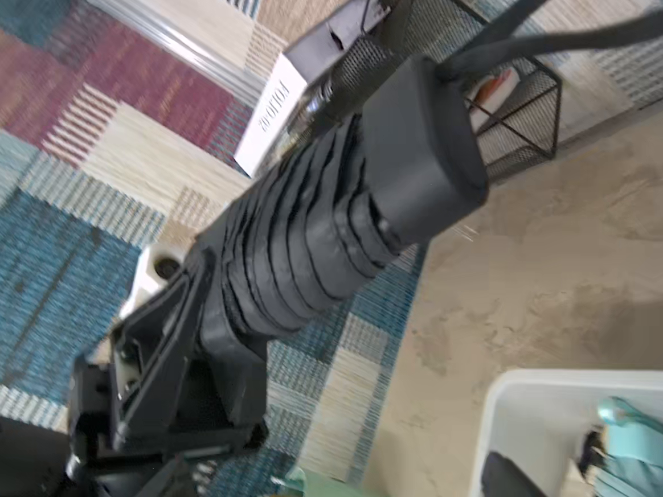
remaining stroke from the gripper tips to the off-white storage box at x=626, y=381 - 0.13 metres
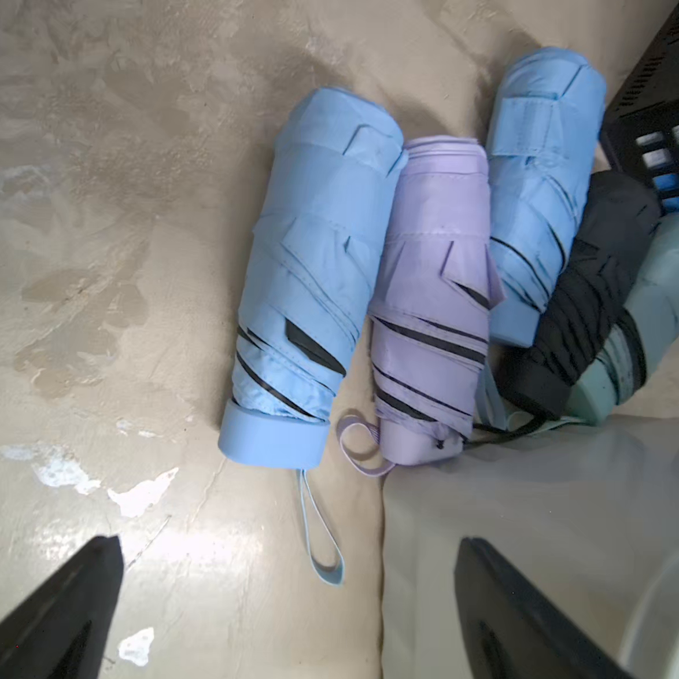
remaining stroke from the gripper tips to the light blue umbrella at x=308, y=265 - 0.09 metres
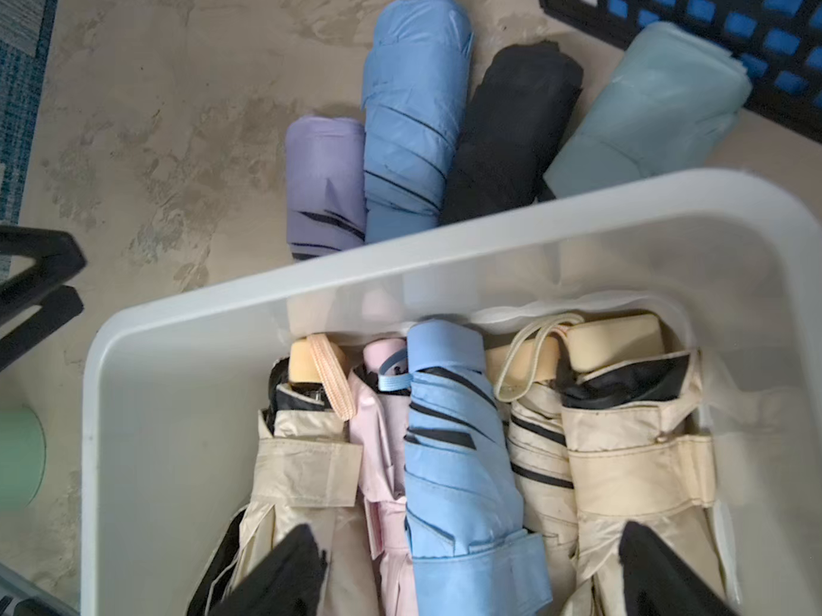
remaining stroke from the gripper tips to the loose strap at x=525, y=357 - 0.14 metres
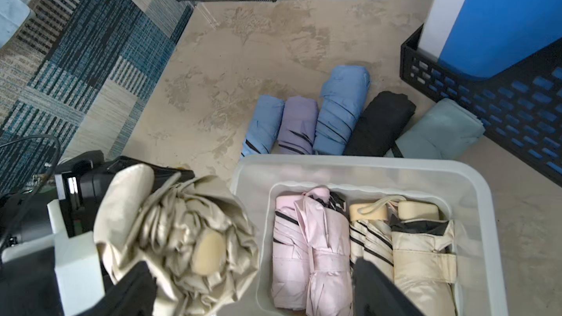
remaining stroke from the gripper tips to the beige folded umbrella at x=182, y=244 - 0.04 metres
